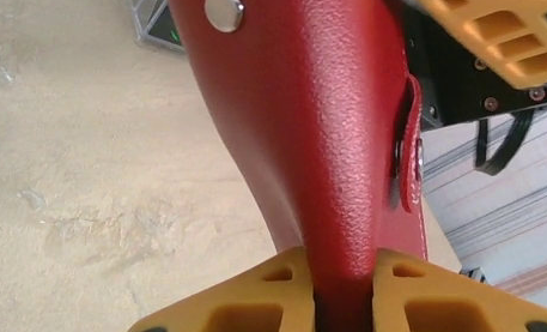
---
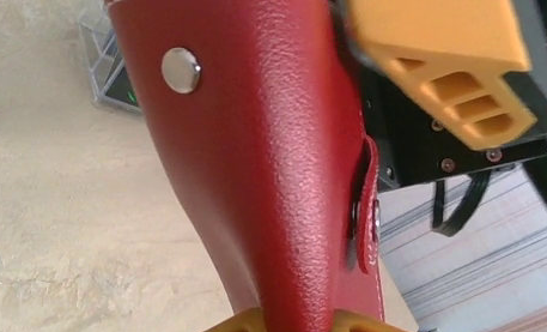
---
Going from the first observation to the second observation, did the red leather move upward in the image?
No.
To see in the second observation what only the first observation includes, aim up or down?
Down.
